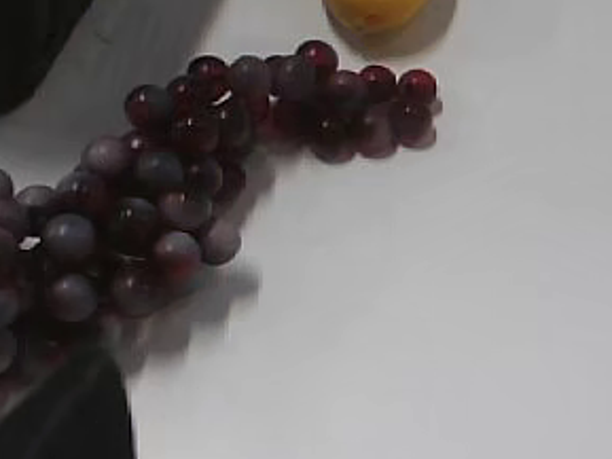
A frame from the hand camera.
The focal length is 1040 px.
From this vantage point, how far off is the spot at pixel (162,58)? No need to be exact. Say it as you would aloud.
Forty-eight centimetres

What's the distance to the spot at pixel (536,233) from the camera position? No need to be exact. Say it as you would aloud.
Forty-two centimetres

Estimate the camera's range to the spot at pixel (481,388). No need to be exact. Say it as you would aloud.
Thirty-seven centimetres

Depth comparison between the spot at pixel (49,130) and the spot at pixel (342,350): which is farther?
The spot at pixel (49,130)

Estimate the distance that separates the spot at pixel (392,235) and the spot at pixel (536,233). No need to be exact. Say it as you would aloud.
Six centimetres

